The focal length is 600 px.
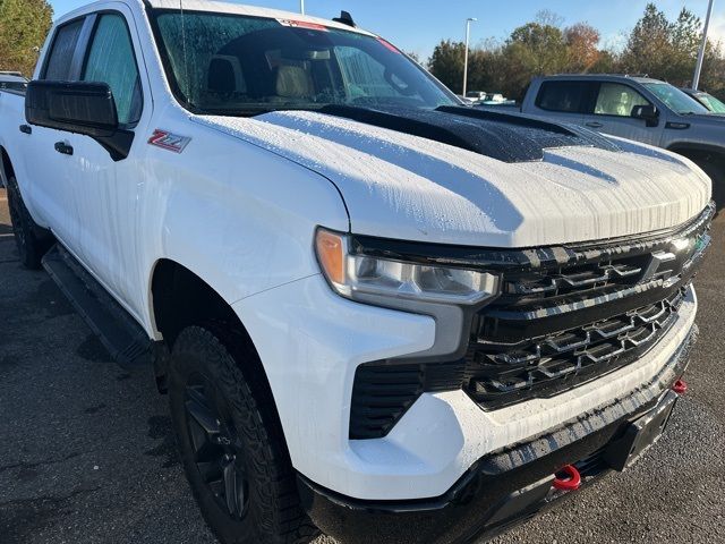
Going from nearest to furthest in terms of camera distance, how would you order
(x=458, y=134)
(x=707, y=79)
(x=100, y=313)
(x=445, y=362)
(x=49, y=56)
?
(x=445, y=362) < (x=458, y=134) < (x=100, y=313) < (x=49, y=56) < (x=707, y=79)

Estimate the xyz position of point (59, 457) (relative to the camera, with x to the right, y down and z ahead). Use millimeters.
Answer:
(-1356, 829, 2686)

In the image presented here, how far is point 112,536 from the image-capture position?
2.21m

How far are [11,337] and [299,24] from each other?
279 cm

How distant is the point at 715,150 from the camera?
26.0ft

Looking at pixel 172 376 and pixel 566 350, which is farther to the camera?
pixel 172 376

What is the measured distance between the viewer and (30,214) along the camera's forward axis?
187 inches

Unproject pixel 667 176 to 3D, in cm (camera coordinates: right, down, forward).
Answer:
(98, -31, 193)

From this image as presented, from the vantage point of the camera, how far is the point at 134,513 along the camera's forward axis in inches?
91.7

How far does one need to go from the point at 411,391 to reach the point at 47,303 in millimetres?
4153

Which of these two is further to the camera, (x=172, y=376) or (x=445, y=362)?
(x=172, y=376)

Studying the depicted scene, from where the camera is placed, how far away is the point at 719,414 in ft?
10.6

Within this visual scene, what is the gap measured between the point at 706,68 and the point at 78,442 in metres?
39.4

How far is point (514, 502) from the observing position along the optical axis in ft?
5.16

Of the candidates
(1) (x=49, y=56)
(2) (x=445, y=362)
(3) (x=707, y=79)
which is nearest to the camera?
(2) (x=445, y=362)

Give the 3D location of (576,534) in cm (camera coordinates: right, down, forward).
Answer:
(82, 101, 232)

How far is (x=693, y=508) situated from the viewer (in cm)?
248

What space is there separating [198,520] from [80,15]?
280cm

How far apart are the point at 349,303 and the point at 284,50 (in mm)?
1936

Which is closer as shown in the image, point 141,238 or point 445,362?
point 445,362

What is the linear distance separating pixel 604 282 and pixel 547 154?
57cm

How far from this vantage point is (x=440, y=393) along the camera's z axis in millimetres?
1429

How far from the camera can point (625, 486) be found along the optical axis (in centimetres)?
261
